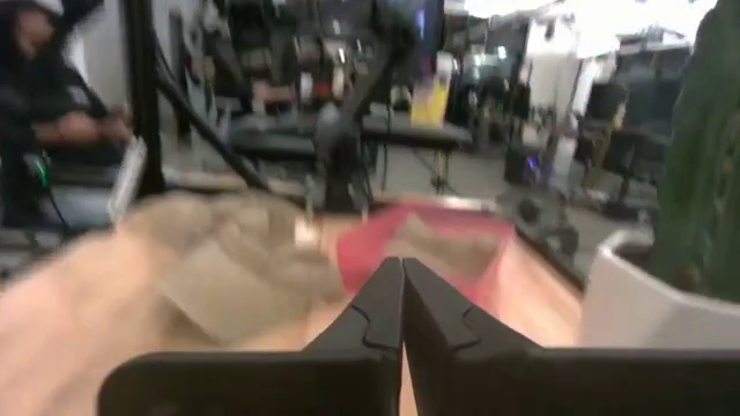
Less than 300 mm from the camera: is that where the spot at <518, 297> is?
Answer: no
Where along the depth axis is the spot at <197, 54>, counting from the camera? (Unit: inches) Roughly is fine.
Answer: 20 in
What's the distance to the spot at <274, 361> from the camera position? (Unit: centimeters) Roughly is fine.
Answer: 3 cm
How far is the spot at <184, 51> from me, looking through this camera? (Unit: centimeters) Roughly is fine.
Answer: 50 cm
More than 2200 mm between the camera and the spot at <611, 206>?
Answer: yes
